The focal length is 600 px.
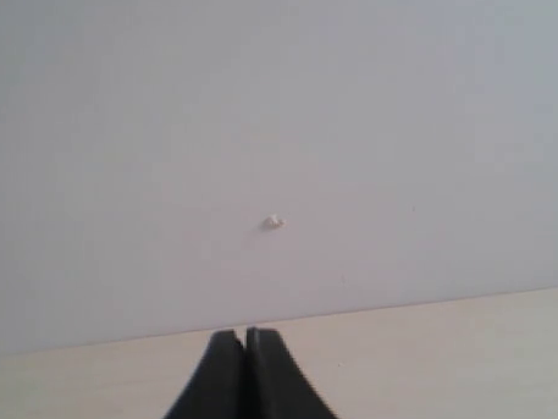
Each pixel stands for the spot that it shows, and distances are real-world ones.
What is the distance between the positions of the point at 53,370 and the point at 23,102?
287 millimetres

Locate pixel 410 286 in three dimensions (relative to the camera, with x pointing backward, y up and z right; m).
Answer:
(-0.745, -0.094, 0.160)

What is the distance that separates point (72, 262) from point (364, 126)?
34.7 centimetres

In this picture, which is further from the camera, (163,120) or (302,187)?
(302,187)

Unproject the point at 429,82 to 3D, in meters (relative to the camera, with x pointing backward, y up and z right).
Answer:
(-0.649, 0.134, 0.157)

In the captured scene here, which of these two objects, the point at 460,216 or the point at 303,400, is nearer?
the point at 303,400

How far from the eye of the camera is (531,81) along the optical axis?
0.674 metres

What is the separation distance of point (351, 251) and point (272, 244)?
0.310ft

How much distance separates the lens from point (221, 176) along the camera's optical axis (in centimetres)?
63.8

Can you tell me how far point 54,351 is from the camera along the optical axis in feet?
2.231

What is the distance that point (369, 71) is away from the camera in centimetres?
63.0

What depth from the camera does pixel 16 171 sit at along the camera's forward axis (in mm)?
589

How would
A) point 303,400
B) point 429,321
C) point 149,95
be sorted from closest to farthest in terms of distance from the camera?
1. point 303,400
2. point 149,95
3. point 429,321

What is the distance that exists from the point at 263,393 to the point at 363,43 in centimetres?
56.9

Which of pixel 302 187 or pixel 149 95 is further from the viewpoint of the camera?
pixel 302 187

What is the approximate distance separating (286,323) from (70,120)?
34.1 centimetres

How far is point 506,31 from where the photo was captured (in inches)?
25.43

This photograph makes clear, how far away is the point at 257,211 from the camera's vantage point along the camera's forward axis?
2.174 ft

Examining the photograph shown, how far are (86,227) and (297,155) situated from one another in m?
0.238

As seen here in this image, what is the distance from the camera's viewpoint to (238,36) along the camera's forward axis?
58.7cm

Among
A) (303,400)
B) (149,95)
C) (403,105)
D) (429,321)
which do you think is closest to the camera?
(303,400)

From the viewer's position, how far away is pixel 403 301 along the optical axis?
0.750m

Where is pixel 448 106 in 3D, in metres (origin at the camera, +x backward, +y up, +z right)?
(-0.665, 0.110, 0.182)
